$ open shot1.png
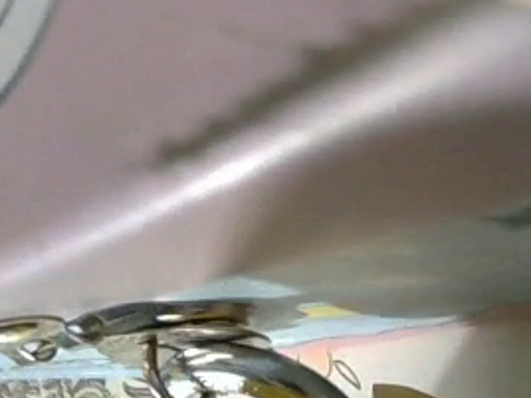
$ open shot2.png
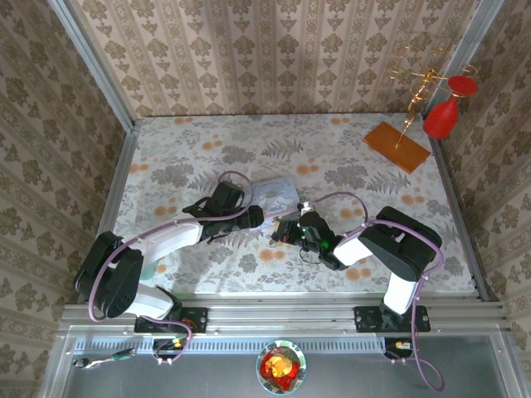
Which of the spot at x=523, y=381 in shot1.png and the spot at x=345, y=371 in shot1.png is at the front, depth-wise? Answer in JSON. {"answer": "spot at x=523, y=381 in shot1.png"}
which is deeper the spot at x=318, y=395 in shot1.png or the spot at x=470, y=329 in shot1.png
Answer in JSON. {"answer": "spot at x=470, y=329 in shot1.png"}
